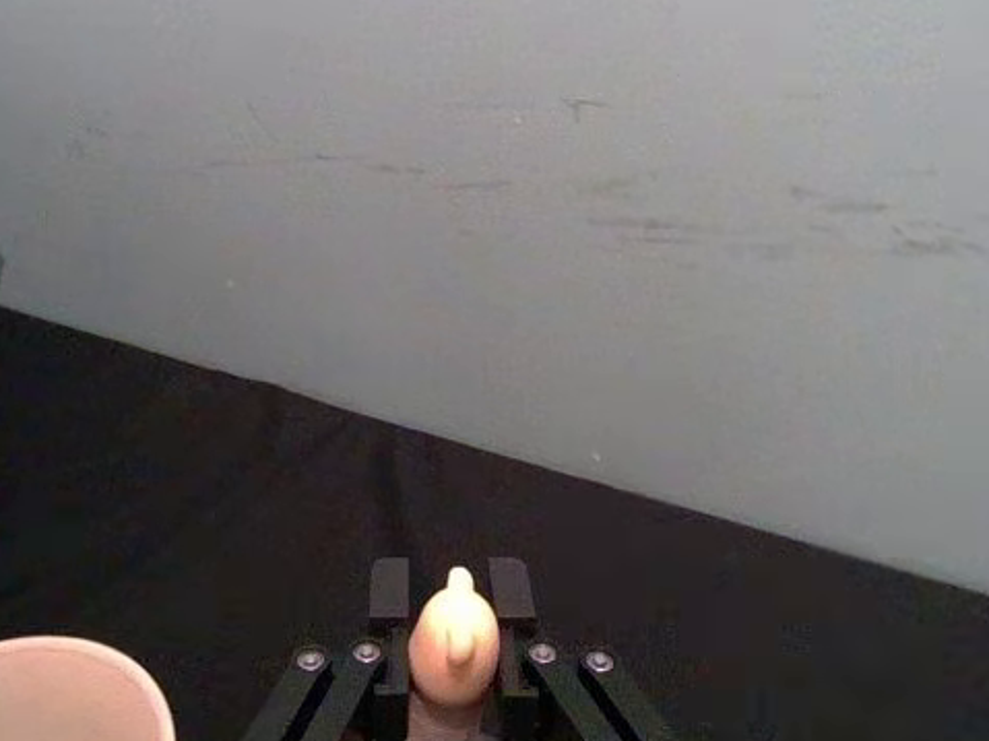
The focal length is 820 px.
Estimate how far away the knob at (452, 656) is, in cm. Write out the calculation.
True size ≈ 1.5 cm
Opposite edges: (409, 656), (496, 658)
Size in pixels = √((496 − 409)² + (658 − 656)²) = 87 px
Distance = focal length × true size ÷ size in pixels = 820 × 1.5 ÷ 87 = 14.1 cm
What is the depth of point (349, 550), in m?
0.43
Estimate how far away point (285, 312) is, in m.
0.58
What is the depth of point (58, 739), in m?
0.30
